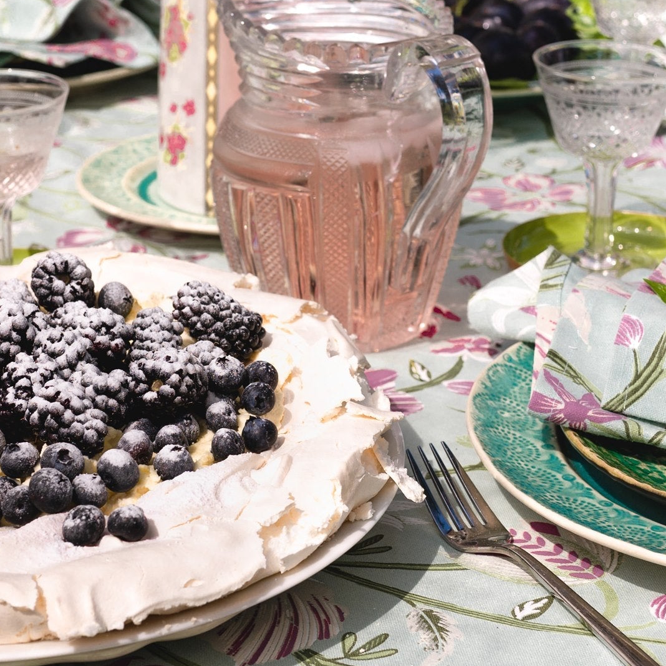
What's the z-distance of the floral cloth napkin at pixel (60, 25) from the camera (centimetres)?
150.7 centimetres

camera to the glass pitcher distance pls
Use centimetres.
106.4 centimetres

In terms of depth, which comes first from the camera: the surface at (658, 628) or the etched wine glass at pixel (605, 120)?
the surface at (658, 628)

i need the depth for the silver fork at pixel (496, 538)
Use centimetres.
91.5 centimetres

